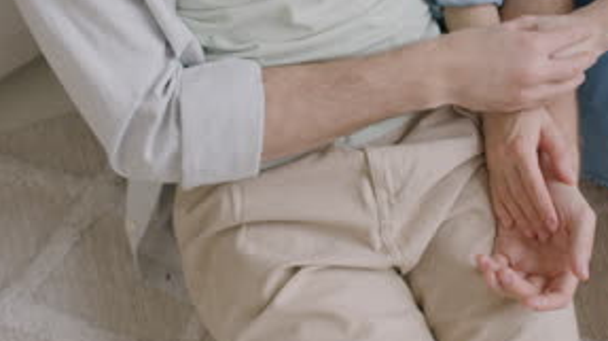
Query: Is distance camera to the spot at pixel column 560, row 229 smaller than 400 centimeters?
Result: yes
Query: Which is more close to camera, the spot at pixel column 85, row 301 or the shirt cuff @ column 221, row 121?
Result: shirt cuff @ column 221, row 121
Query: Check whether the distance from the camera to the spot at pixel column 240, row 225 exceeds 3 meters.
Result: no
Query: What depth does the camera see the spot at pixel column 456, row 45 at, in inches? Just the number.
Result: 71
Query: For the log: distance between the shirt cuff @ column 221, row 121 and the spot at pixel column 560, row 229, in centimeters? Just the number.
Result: 43
